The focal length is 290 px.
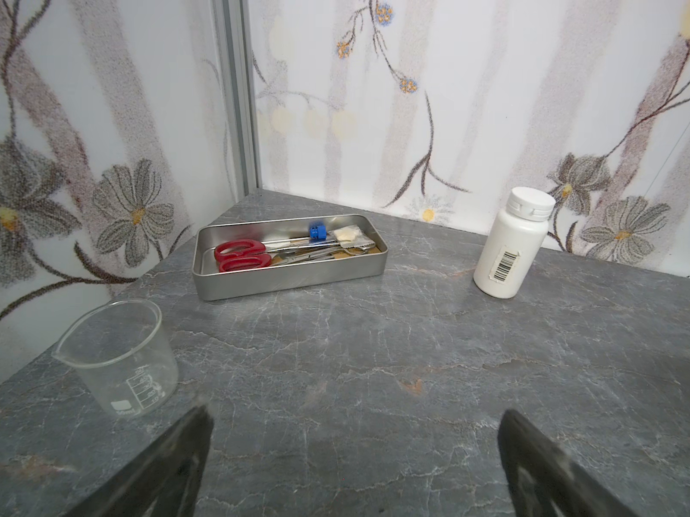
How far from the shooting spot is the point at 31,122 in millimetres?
237

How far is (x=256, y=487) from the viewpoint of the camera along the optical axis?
0.562ft

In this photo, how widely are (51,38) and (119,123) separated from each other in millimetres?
74

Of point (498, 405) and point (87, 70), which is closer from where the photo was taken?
point (498, 405)

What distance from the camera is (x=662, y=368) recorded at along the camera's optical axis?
0.260 metres

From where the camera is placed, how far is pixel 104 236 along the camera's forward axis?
12.33 inches

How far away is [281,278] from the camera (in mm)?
294

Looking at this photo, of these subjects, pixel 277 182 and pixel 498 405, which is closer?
pixel 498 405

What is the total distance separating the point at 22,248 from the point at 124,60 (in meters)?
0.192

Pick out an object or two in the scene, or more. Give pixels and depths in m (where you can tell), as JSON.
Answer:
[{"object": "white bottle", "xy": [507, 251], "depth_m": 0.288}, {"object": "metal tray", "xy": [287, 280], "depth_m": 0.297}, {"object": "glass beaker", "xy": [123, 357]}]

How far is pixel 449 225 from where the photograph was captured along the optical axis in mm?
483

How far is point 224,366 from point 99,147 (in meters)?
0.243

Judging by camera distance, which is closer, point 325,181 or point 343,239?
point 343,239

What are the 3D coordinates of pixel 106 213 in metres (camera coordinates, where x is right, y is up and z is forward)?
(-0.254, 0.046, 0.312)

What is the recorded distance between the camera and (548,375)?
0.245 metres

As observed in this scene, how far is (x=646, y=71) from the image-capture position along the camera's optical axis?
1.104 feet

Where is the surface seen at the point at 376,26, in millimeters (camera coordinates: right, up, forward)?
(43, 293, 384)

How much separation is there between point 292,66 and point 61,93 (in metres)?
0.281
